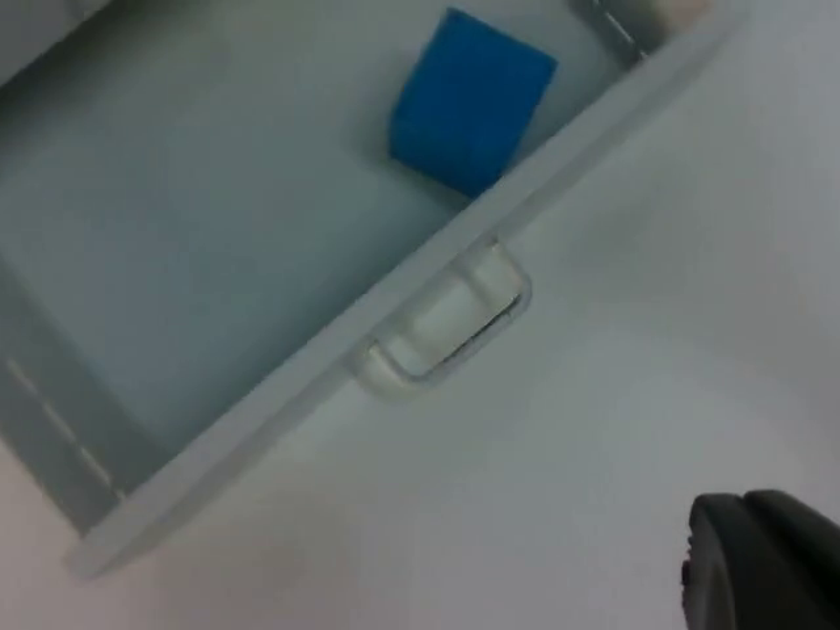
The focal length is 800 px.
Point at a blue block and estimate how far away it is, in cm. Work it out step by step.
Pixel: (474, 91)
Edge pixels: (430, 177), (502, 33)
Size in the image = sqrt((502 - 430)**2 + (177 - 33)**2) = 161 px
True size ~ 6.6 cm
Depth = focal length * true size / size in the image = 800 * 6.6 / 161 = 32.8 cm
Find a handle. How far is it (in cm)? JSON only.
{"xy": [410, 381], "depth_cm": 35.3}
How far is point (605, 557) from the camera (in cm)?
32.9
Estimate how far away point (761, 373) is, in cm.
34.5
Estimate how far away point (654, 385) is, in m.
0.346
